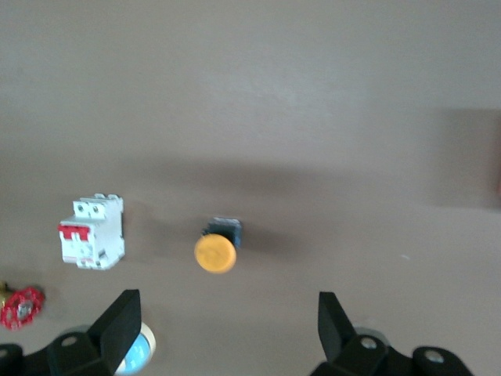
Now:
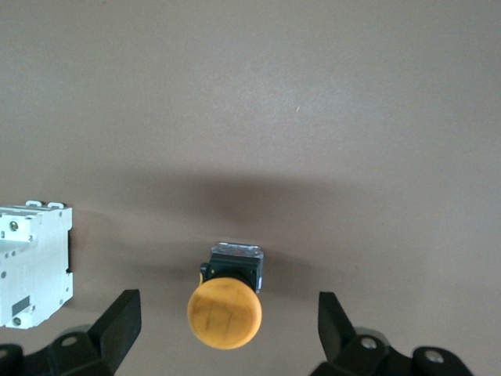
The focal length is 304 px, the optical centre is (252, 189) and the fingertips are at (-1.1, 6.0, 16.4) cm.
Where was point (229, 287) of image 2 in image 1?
[216, 239]
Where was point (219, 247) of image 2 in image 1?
[213, 220]
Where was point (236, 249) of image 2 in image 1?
[223, 221]
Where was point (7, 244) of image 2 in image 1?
[92, 219]
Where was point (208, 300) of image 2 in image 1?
[205, 245]
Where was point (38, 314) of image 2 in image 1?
[109, 261]
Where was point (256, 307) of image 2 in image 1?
[232, 250]
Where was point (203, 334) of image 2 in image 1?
[203, 263]
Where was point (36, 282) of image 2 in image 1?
[107, 241]
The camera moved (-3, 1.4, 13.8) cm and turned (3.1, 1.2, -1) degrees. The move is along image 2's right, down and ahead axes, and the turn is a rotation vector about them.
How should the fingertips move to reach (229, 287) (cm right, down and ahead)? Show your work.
In image 1: (216, 239)
Lens distortion: small
With the camera's turn undone = (216, 239) rotated by (-3.1, -1.2, 1) degrees = (208, 256)
Shift in y = 256 - 287 = -31 px
Pixels from centre = 256 - 189 = 67 px
Depth = (focal length * move down - pixels from centre * move ahead) / shift = (304 * 1.4 - 67 * 13.8) / (-31) = (425.6 - 924.6) / (-31) = -499 / (-31) = 16.1 cm
Right of the camera = (x - centre x) * depth / focal length = (229 - 252) * 16.1 / 304 = -1.2 cm
Down from the camera = (y - centre y) * depth / focal length = (287 - 189) * 16.1 / 304 = 5.2 cm
From the fingertips = (right, down, depth) - fingertips = (-1.2, 5.2, 16.1) - (-1.1, 6.0, 16.4) = (-0.1, -0.8, -0.3) cm
Would the fingertips close on that exact spot? yes
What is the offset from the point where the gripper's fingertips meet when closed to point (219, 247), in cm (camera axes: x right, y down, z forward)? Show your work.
In image 1: (213, 220)
Lens distortion: small, but the parallax is too slight for a reliable depth
Depth ≈ 22.2 cm
Right of the camera = (x - centre x) * depth / focal length = (219 - 252) * 22.2 / 304 = -2.4 cm
Down from the camera = (y - centre y) * depth / focal length = (247 - 189) * 22.2 / 304 = 4.2 cm
From the fingertips = (right, down, depth) - fingertips = (-2.4, 4.2, 22.2) - (-1.1, 6.0, 16.4) = (-1.3, -1.8, 5.8) cm
Would the fingertips close on that exact spot? no
